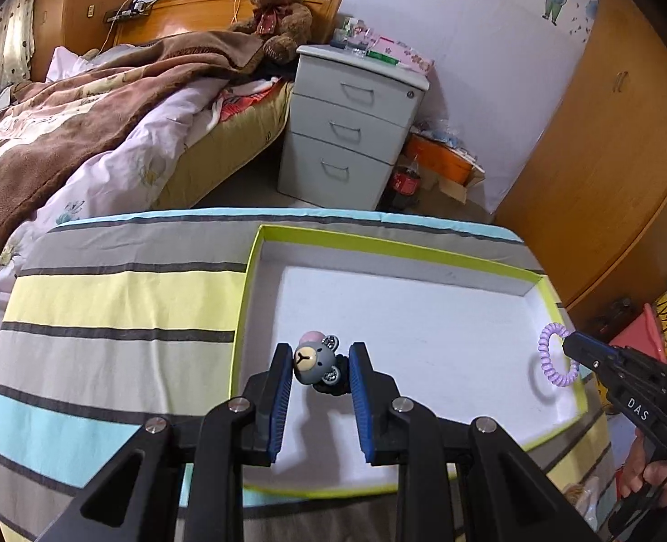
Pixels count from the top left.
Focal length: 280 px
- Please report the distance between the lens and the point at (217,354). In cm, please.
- about 14.5cm
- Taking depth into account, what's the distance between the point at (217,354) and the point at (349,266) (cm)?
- about 11.1cm
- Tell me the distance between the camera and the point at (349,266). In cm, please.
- about 20.5cm
